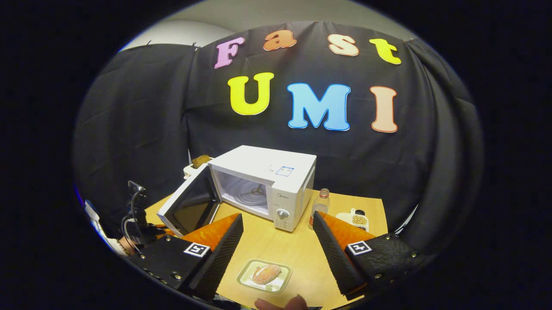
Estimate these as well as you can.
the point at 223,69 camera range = 73.4 centimeters
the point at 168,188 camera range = 103.4 centimeters
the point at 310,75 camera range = 58.4 centimeters
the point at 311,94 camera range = 61.9 centimeters
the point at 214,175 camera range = 55.3 centimeters
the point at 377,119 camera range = 52.3 centimeters
